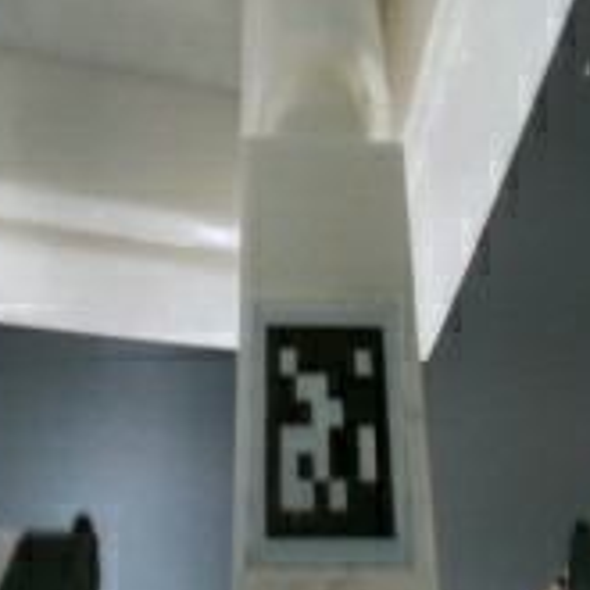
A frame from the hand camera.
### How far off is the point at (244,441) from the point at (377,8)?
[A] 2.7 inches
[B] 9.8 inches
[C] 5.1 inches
A

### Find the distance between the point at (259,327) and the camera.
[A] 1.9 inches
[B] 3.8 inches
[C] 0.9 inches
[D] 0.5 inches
B

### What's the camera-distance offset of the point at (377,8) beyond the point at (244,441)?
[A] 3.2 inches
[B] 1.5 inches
B

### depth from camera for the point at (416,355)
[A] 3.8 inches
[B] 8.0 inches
A

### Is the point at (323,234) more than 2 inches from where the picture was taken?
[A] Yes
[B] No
A

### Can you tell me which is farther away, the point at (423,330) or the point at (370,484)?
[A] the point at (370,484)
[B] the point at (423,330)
B

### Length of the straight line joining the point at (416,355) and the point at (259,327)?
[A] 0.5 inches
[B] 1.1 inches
B

